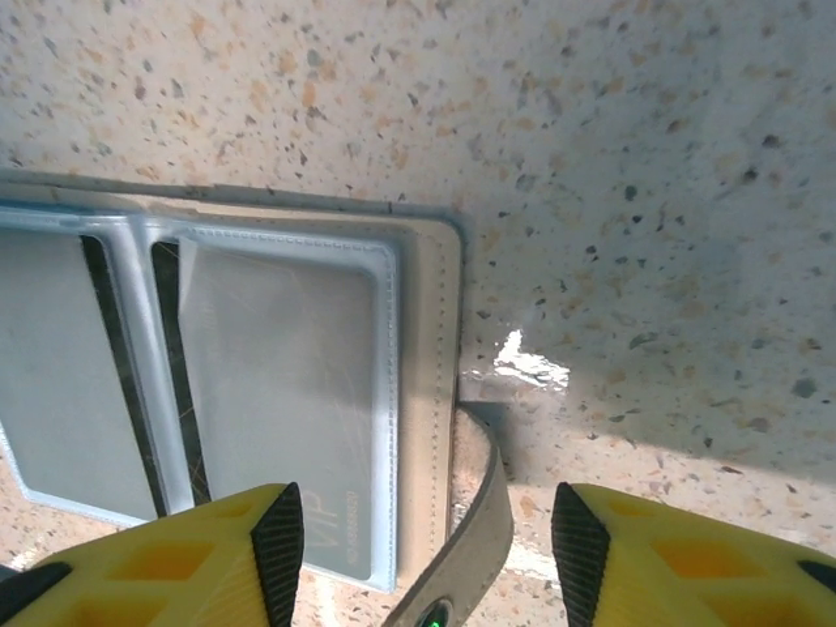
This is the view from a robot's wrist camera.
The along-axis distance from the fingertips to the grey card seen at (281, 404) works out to 39mm.
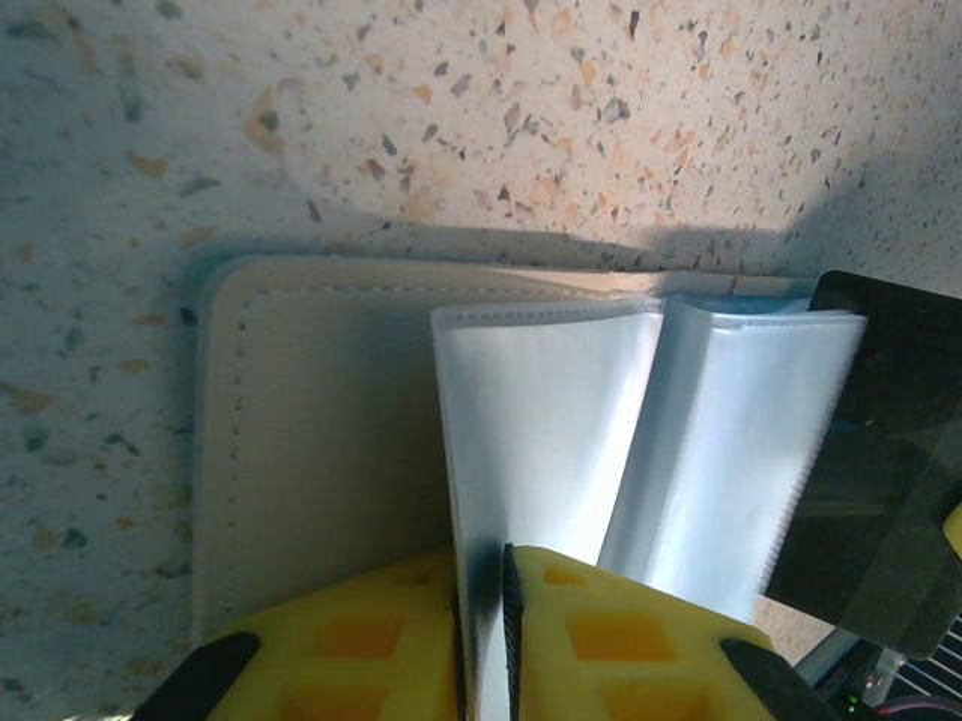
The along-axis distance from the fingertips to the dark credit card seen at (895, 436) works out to 42mm.
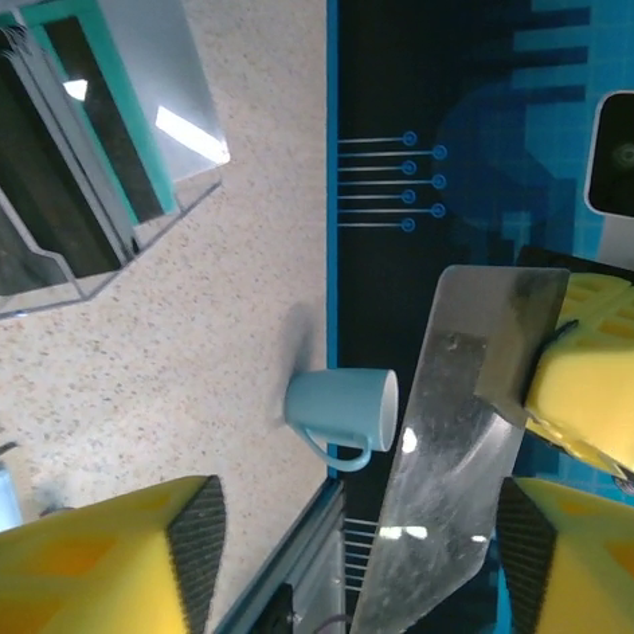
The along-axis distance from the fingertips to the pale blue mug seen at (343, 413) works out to 344mm.
